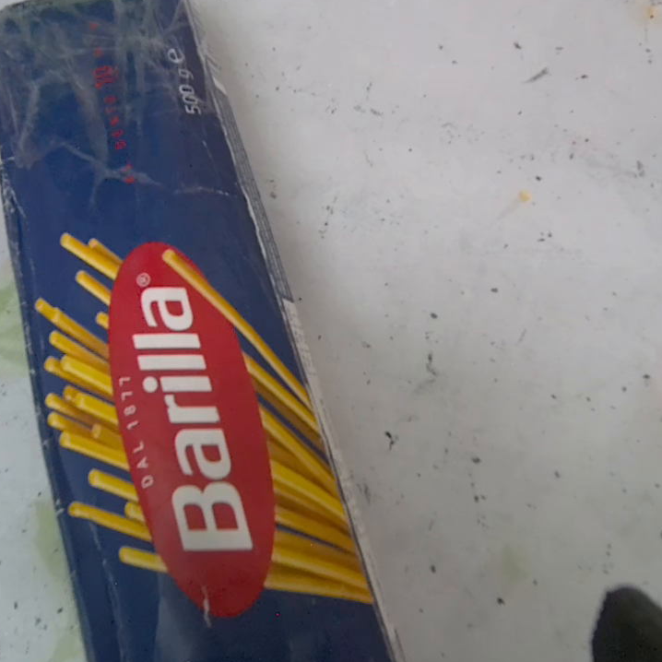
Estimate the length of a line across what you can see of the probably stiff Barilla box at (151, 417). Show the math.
Actual size ≈ 6.7 cm
Edge pixels: (44, 449), (307, 371)
Apparent size = sqrt((307 - 44)^2 + (449 - 371)^2) = 274 px
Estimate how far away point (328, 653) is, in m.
0.13
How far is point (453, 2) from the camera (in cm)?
24.8
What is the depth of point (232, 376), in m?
0.15
